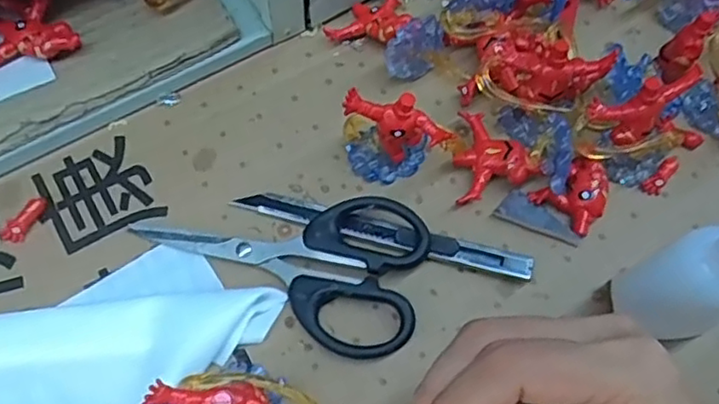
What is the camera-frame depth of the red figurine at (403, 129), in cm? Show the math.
Edge pixels: (346, 146), (463, 146)
Physical size across the view ≈ 5.2 cm
Size in pixels = 463 - 346 = 117 px
Focal length ≈ 650 px
Distance from the camera = focal length × physical size / size in pixels = 650 × 5.2 / 117 = 28.9 cm
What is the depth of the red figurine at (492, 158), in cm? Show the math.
Edge pixels: (463, 111), (463, 205)
Physical size across the view ≈ 4.4 cm
Size in pixels = 205 - 111 = 94 px
Distance from the camera = focal length × physical size / size in pixels = 650 × 4.4 / 94 = 30.4 cm
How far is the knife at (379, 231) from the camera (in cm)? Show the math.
Edge pixels: (239, 198), (533, 273)
Physical size across the view ≈ 13.4 cm
Size in pixels = √((533 - 239)² + (273 - 198)²) = 303 px
Distance from the camera = focal length × physical size / size in pixels = 650 × 13.4 / 303 = 28.7 cm
